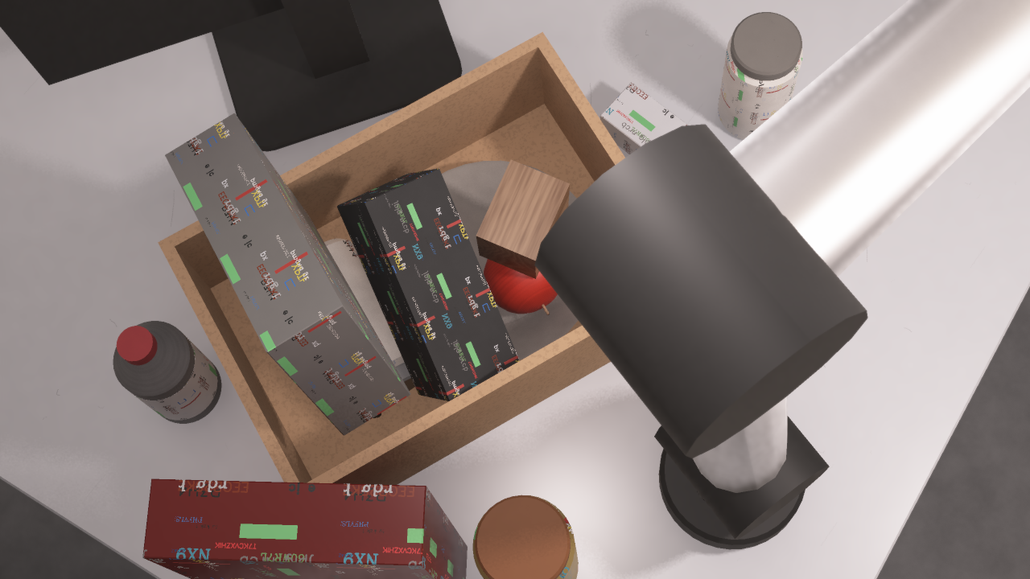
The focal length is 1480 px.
What's the camera's distance to the box near (429, 284)? Round it. Write numbers in words. Answer: One hundred nineteen centimetres.
What's the range from the camera to the jar near (525, 541)? Round it. Write numbers in words. Answer: One hundred fourteen centimetres.
how far is the jar near (525, 541) from the box near (429, 284) in real life
Round it. Write numbers in words. Answer: Twenty-two centimetres.
Need depth of the point at (1015, 288) from the camera. Round it. Write numbers in words. Answer: One hundred thirty-two centimetres.
I'd like the distance from the camera to the point at (13, 227). Round it. Write numbers in words. Answer: One hundred forty centimetres.
Is the point at (473, 232) less than 56 centimetres away from where the picture was taken? Answer: No.
